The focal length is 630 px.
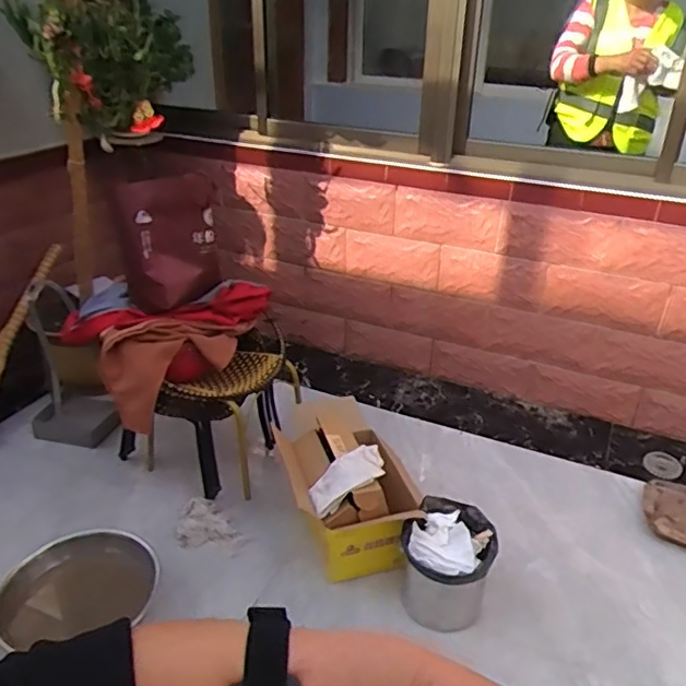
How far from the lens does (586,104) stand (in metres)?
2.23

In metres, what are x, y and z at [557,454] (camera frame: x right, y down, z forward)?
(0.771, 0.402, 2.250)

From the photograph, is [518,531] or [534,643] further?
[518,531]

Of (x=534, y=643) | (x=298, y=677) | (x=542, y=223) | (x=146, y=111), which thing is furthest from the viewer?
(x=542, y=223)

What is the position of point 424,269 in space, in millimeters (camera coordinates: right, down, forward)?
(326, -295, 2507)

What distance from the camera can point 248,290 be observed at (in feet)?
6.28

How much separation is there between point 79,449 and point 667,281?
2.04 meters

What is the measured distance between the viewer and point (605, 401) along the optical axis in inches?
95.36

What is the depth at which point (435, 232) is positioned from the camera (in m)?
2.38

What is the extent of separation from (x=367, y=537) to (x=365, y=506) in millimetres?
102

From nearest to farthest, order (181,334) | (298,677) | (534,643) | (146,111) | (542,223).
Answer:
(298,677), (534,643), (181,334), (146,111), (542,223)

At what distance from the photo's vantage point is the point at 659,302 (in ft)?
7.05

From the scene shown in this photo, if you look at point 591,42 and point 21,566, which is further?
point 591,42

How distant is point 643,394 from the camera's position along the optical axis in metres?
2.35

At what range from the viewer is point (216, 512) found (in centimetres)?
187.1

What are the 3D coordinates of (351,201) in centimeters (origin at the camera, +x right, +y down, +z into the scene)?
(3.2, -55.3, 245.1)

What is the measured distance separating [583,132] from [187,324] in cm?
158.6

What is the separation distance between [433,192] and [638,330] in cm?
88.3

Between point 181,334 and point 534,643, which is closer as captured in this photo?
point 534,643

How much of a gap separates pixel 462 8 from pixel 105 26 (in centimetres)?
109.5

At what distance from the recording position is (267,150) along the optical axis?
8.480 ft

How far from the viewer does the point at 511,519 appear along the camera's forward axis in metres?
1.98

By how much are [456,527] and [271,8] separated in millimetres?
1896
